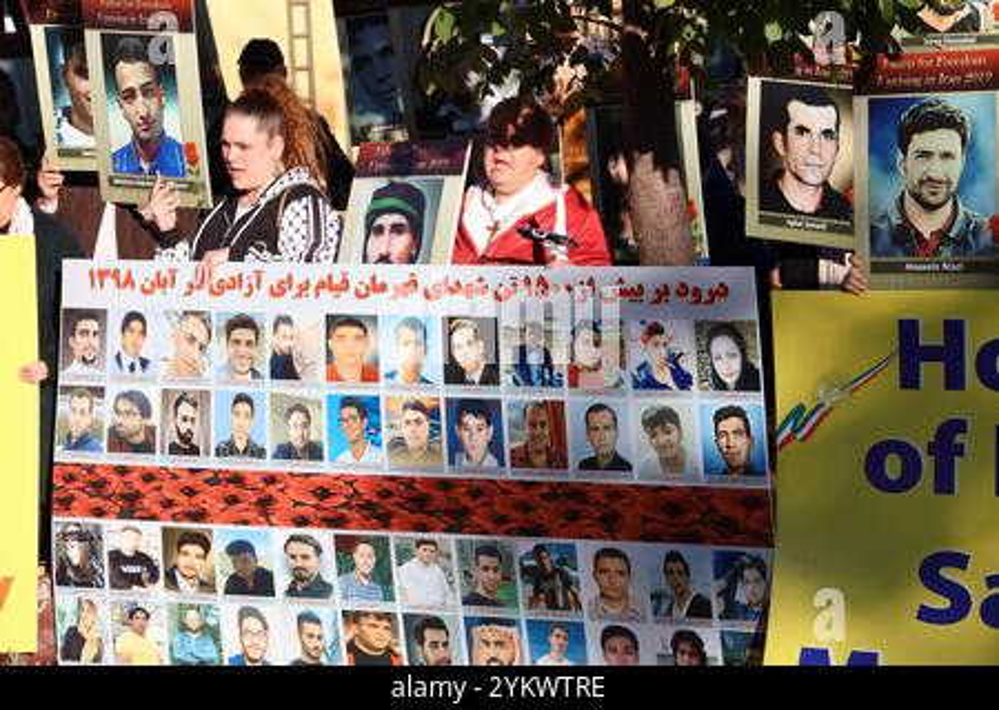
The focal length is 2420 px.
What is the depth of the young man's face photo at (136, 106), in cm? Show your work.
Endpoints: (136, 60), (145, 142)
Physical size ≈ 30.2 cm
Size in the image = sqrt((145 - 136)^2 + (142 - 60)^2) = 82 px
Distance = focal length * physical size / size in the image = 2420 * 30.2 / 82 = 891.3 cm
